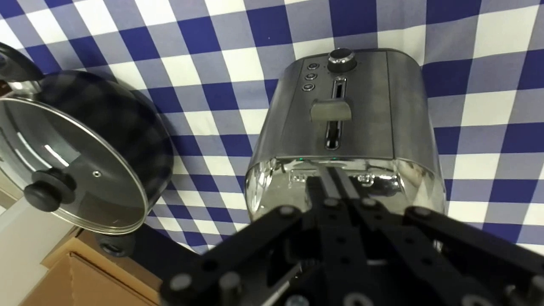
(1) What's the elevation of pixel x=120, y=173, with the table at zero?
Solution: 4 inches.
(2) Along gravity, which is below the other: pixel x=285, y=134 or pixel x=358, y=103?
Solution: Pixel x=358, y=103.
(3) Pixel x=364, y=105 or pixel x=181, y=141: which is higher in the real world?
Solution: Pixel x=364, y=105.
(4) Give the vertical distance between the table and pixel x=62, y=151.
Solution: 3 inches.
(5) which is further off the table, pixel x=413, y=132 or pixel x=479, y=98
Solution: Pixel x=413, y=132.
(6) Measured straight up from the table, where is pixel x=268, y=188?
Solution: 7 inches.
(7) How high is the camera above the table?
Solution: 13 inches.
